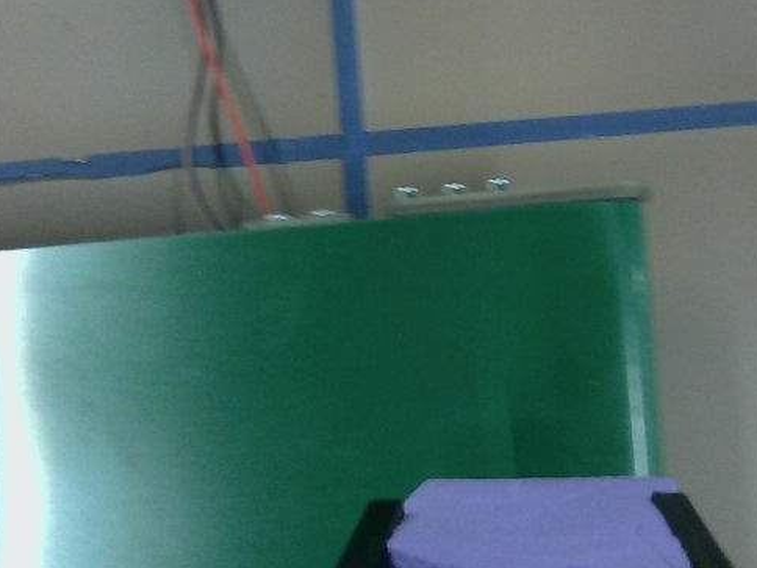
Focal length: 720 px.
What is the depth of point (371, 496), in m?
0.219
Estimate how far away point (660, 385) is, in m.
0.289
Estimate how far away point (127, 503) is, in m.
0.219
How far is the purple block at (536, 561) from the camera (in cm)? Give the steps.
True size ≈ 5.0 cm
Edge pixels: (393, 561), (687, 561)
Size in pixels = 687 - 393 = 294 px
Distance from the camera = focal length * true size / size in pixels = 720 * 5.0 / 294 = 12.2 cm
